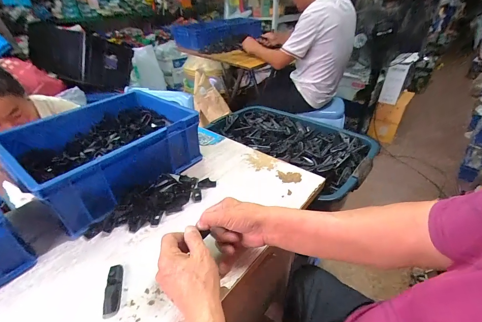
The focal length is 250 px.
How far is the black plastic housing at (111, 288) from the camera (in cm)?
36.6
